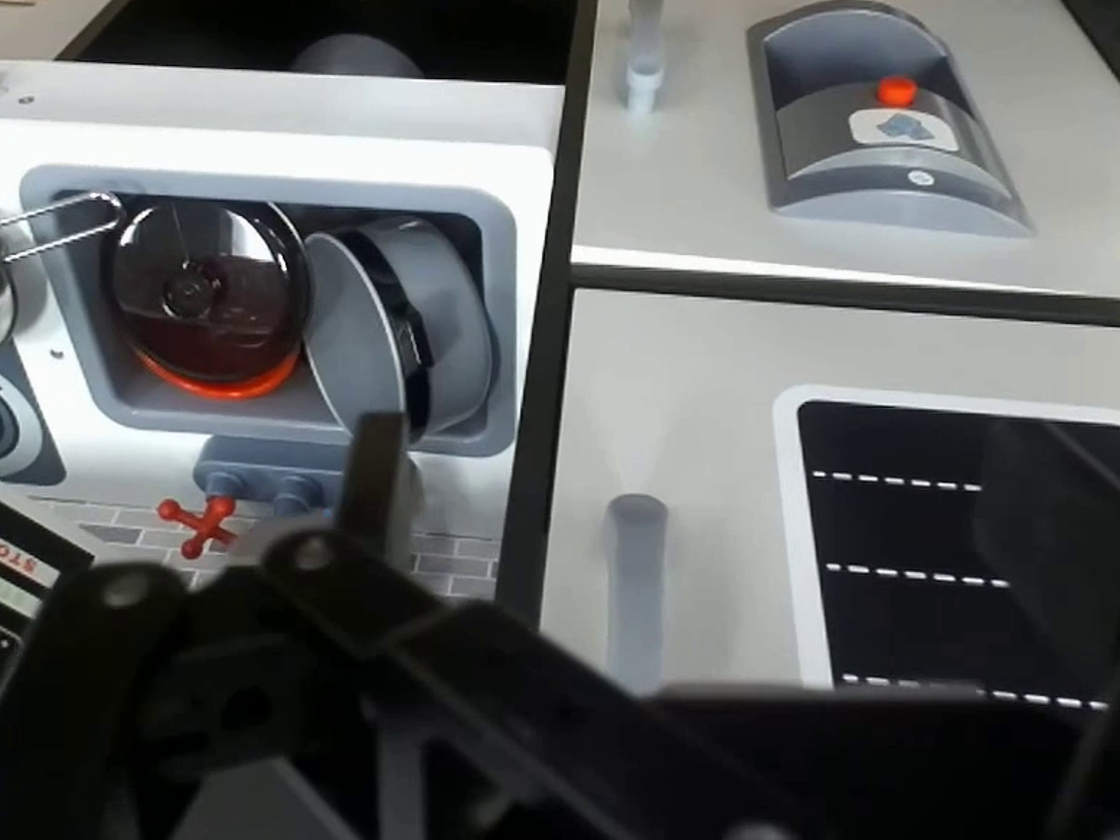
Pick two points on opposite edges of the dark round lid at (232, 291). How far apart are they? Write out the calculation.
Real size ≈ 11.1 cm
Opposite edges: (110, 291), (309, 291)
Size in the image = 309 - 110 = 199 px
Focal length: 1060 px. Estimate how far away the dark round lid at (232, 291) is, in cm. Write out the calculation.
Distance = focal length · real size / size in the image = 1060 · 11.1 / 199 = 59.1 cm
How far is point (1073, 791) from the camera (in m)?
0.075
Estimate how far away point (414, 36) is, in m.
0.958
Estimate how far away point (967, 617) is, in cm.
30.8
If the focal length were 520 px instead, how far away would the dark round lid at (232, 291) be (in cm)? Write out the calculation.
Distance = focal length · real size / size in the image = 520 · 11.1 / 199 = 29.0 cm
